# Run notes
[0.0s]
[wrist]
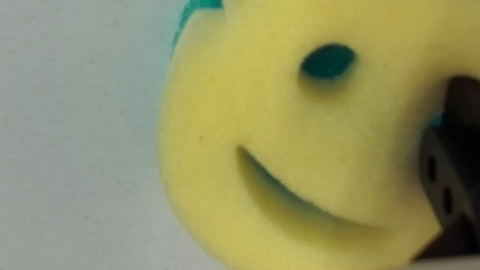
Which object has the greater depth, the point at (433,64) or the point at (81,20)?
point at (81,20)
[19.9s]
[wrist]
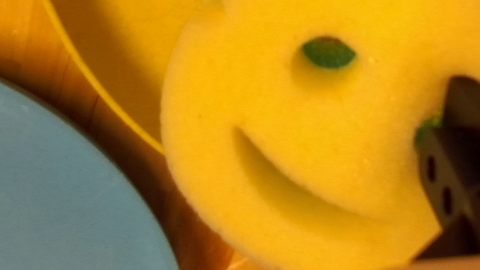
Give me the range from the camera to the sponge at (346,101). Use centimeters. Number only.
14.8
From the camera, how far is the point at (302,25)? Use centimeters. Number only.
14.1
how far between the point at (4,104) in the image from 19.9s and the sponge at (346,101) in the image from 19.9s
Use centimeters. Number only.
15.2
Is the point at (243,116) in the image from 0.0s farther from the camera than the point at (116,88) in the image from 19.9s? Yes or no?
no
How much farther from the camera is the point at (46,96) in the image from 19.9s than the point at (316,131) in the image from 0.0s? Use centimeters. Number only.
9.6
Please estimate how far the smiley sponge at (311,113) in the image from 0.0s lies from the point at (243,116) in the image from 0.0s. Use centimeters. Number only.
1.6
